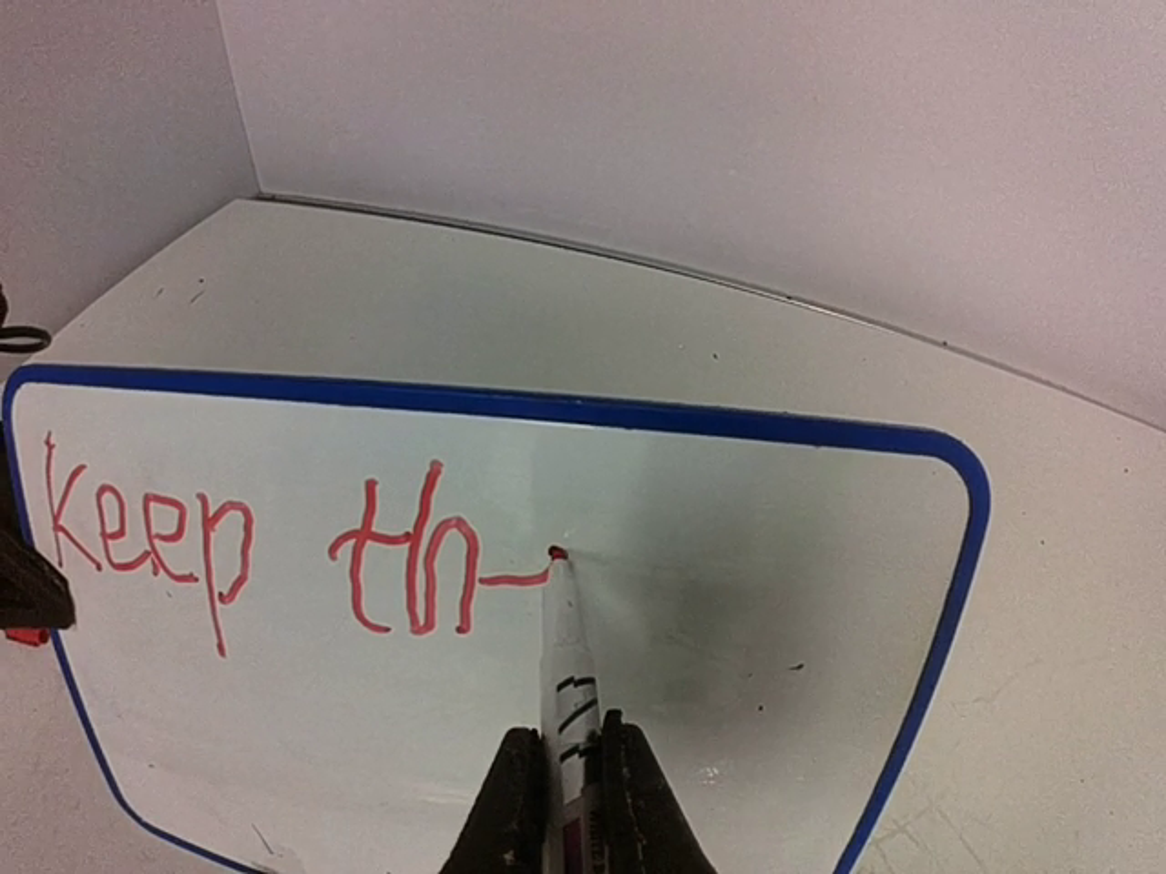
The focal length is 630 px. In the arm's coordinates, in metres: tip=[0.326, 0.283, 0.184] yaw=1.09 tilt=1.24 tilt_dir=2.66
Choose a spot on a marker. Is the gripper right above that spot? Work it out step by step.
Marker: at (572, 720)
Going straight down, the gripper lands at: (584, 753)
Gap right in the image ~ -0.002 m
Gap up in the image ~ 0.004 m
Image right, in the arm's axes = (cos(yaw), sin(yaw)) = (cos(1.09), sin(1.09)) = (0.462, 0.887)
Image up, in the arm's axes = (-sin(yaw), cos(yaw)) = (-0.887, 0.462)
Move = gap right * image right + gap up * image up = -0.002 * (0.462, 0.887) + 0.004 * (-0.887, 0.462) = (-0.004, 0.000) m
New position = tip + move = (0.326, 0.283) + (-0.004, 0.000) = (0.322, 0.283) m
Distance to move = sqrt((-0.004)**2 + 0.000**2) = 0.004 m
Lined up (within 0.02 m)? 0.004 < 0.02, so yes
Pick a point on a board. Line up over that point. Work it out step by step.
Board: at (301, 559)
Going straight down, the gripper lands at: (584, 753)
Gap right in the image ~ -0.073 m
Gap up in the image ~ 0.056 m
Image right, in the arm's axes = (cos(yaw), sin(yaw)) = (cos(1.09), sin(1.09)) = (0.462, 0.887)
Image up, in the arm's axes = (-sin(yaw), cos(yaw)) = (-0.887, 0.462)
Move = gap right * image right + gap up * image up = -0.073 * (0.462, 0.887) + 0.056 * (-0.887, 0.462) = (-0.083, -0.039) m
New position = tip + move = (0.326, 0.283) + (-0.083, -0.039) = (0.243, 0.244) m
Distance to move = sqrt((-0.083)**2 + (-0.039)**2) = 0.092 m
Lined up before the move (within 0.02 m)? 0.092 >= 0.02, so no
